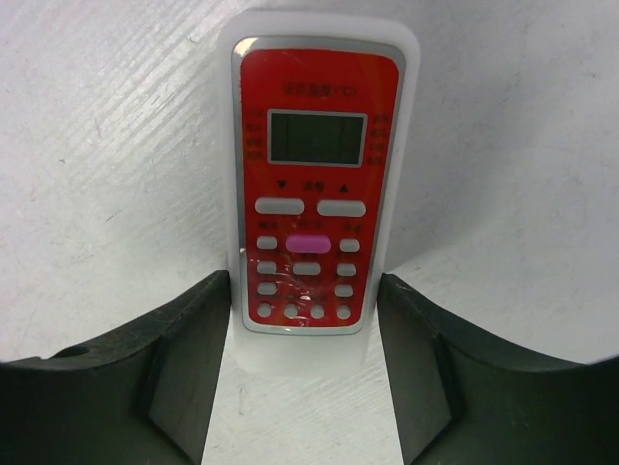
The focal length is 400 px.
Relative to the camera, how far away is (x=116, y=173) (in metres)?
0.131

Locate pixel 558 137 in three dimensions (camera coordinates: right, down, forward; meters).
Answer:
(0.083, -0.032, 0.130)

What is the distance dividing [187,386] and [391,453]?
17.6cm

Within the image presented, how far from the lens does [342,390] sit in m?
0.194

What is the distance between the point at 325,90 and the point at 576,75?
8.1 centimetres

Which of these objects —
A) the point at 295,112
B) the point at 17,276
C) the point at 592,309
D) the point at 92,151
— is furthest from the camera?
the point at 592,309

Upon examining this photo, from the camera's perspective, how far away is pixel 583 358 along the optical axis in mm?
189

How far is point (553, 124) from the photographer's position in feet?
0.419

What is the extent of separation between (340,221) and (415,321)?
41mm

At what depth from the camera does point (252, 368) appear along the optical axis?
0.160 metres

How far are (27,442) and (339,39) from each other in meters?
0.098

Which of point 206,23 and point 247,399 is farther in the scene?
point 247,399

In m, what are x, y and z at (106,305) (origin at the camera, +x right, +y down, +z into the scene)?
(-0.083, 0.030, 0.160)

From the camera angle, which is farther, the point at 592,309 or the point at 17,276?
the point at 592,309

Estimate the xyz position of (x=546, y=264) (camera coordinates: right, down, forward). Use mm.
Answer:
(96, 13, 158)

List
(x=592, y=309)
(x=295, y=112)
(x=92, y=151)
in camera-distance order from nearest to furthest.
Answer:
1. (x=295, y=112)
2. (x=92, y=151)
3. (x=592, y=309)

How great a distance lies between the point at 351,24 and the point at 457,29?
1.38 inches

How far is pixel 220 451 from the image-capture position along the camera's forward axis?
0.217 meters

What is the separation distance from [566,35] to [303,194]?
0.091 m

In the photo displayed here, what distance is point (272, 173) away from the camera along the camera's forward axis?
114 millimetres

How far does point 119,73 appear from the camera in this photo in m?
0.115

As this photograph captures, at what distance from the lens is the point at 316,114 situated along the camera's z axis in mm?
106
